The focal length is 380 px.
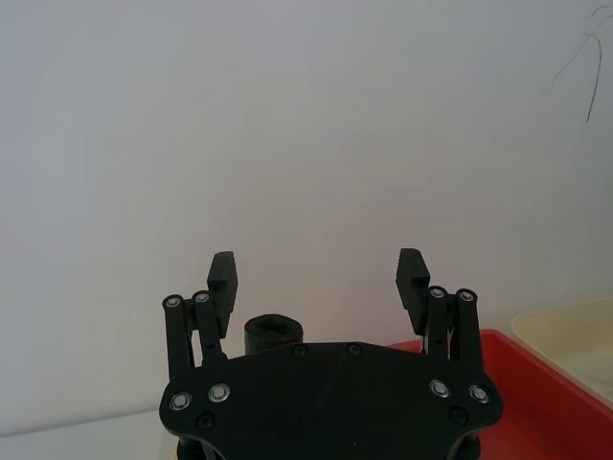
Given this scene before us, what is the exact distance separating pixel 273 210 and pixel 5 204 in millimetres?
284

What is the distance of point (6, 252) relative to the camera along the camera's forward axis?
40.8 centimetres

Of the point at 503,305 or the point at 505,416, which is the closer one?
the point at 505,416

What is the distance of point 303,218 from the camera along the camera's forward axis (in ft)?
1.50

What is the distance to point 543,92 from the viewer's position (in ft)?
1.56

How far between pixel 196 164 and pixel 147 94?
0.09 metres

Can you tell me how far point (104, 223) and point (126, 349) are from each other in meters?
0.16

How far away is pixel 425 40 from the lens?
43.0cm

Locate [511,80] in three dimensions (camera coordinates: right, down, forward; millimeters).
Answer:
(254, -190, 463)

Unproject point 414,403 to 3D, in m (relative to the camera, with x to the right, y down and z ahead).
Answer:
(0.028, 0.044, 0.099)

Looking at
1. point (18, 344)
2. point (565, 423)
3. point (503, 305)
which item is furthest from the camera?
point (503, 305)

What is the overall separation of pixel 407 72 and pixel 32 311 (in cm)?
51.3

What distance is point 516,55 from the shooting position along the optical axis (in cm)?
45.6

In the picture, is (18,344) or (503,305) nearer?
(18,344)

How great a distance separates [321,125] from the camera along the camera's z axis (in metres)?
0.43

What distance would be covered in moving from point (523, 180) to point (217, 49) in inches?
16.41

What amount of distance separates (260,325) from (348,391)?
22.9 cm

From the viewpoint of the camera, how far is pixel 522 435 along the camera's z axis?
1.275 feet

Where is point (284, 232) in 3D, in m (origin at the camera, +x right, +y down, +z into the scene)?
(-0.027, -0.003, 0.459)

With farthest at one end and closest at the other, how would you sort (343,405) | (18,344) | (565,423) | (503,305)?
(503,305) → (18,344) → (565,423) → (343,405)

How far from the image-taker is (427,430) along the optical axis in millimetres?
92

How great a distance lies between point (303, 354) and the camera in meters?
0.11
